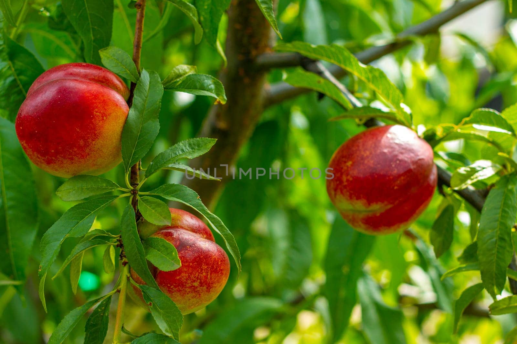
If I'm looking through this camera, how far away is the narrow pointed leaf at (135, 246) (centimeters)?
37.5 cm.
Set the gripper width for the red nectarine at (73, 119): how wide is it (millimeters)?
65 mm.
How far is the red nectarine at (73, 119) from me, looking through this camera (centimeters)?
38.9 cm.
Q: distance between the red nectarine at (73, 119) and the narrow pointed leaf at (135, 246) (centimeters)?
7.8 cm.
